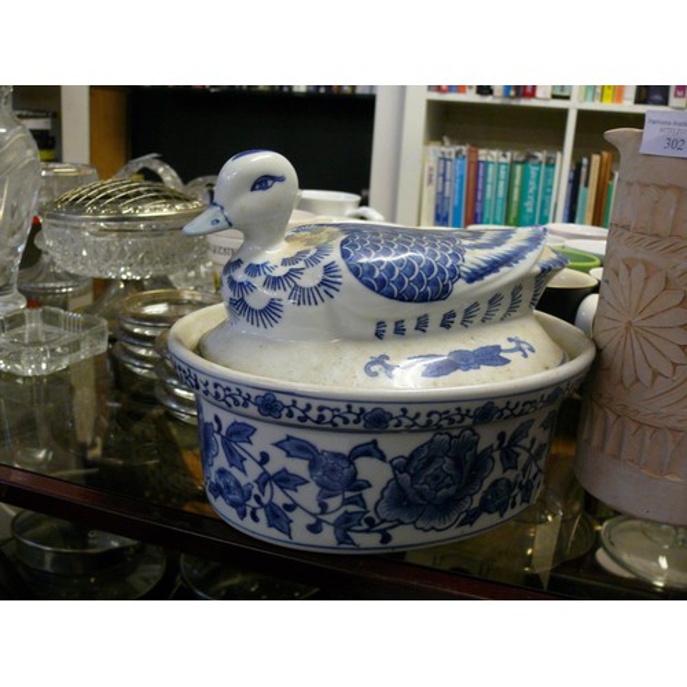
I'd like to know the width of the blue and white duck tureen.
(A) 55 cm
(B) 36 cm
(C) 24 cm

(C) 24 cm

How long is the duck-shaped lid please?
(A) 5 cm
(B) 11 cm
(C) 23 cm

(C) 23 cm

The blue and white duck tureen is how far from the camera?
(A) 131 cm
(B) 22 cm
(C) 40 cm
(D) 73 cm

(D) 73 cm

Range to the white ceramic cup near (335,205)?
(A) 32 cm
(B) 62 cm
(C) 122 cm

(C) 122 cm

